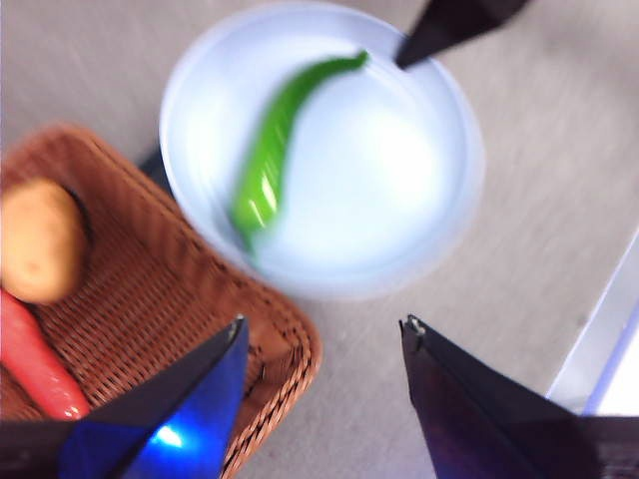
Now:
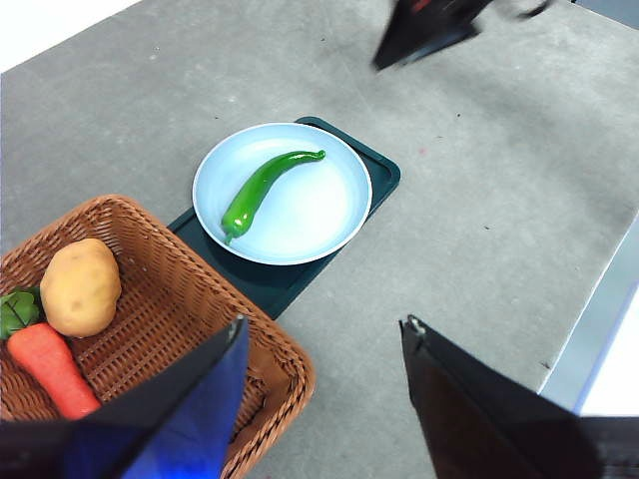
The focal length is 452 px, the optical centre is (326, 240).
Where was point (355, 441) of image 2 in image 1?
[367, 411]
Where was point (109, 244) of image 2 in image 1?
[67, 187]
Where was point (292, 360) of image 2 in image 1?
[294, 329]
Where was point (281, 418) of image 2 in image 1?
[284, 398]
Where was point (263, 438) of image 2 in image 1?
[264, 421]
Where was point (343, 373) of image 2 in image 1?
[353, 335]
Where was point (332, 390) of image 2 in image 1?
[340, 354]
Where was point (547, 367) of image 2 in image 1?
[581, 323]
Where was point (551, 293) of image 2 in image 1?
[589, 238]
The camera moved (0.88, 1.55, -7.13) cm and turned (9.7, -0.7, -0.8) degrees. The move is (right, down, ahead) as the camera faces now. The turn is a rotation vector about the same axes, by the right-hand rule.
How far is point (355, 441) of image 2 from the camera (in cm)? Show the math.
Same point in image 1: (367, 411)
Lens distortion: small
Corrected for the turn = (367, 411) rotated by (-9.7, 0.7, 0.8) degrees = (373, 506)
Parallax in y = 506 - 441 = 65 px
Pixels from centre = 506 - 240 = 266 px
Depth = (focal length × move down - pixels from centre × move ahead) / parallax = (452 × 1.55 - 266 × (-7.13)) / 65 = (700.6 - (-1896.58)) / 65 = 2597.18 / 65 = 40.0 cm
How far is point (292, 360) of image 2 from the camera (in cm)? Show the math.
Same point in image 1: (294, 329)
Lens distortion: small
Corrected for the turn = (294, 329) rotated by (-9.7, 0.7, 0.8) degrees = (296, 411)
Parallax in y = 411 - 360 = 51 px
Pixels from centre = 411 - 240 = 171 px
Depth = (focal length × move down - pixels from centre × move ahead) / parallax = (452 × 1.55 - 171 × (-7.13)) / 51 = (700.6 - (-1219.23)) / 51 = 1919.83 / 51 = 37.6 cm
